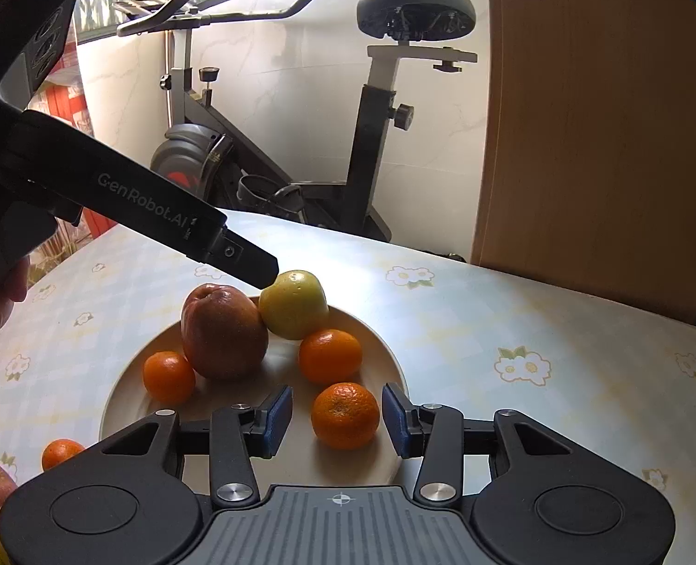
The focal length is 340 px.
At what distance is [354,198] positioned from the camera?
29.85 inches

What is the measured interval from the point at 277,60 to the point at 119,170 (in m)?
1.08

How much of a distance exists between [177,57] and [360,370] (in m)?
0.97

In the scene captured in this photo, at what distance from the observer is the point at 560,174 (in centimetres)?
27.1

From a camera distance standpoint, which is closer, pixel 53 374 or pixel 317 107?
pixel 53 374

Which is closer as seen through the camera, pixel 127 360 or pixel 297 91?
pixel 127 360

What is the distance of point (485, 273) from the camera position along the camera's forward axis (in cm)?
32.5

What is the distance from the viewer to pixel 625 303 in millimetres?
295

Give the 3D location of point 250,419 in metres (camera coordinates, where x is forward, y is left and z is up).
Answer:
(0.097, 0.030, -0.042)

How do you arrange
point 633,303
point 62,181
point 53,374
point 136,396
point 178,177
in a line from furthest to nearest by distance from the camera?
point 178,177 > point 633,303 > point 53,374 > point 136,396 > point 62,181

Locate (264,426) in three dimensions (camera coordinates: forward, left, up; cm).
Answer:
(9.5, 2.5, -4.3)

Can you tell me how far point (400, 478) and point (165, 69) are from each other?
1.47 meters

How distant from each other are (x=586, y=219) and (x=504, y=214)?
88 mm

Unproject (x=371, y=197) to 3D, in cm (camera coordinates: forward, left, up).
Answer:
(76.1, -5.2, 19.0)

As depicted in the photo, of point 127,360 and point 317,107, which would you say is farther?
point 317,107

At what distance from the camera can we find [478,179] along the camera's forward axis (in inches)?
35.04

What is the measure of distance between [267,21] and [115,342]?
1.05 metres

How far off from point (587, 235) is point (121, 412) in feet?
1.41

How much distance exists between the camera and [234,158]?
844 mm

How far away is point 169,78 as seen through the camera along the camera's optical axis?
2.501ft

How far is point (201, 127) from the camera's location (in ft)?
2.71

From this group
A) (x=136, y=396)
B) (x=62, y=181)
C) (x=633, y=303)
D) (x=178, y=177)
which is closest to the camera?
(x=62, y=181)

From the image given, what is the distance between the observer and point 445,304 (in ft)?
0.94
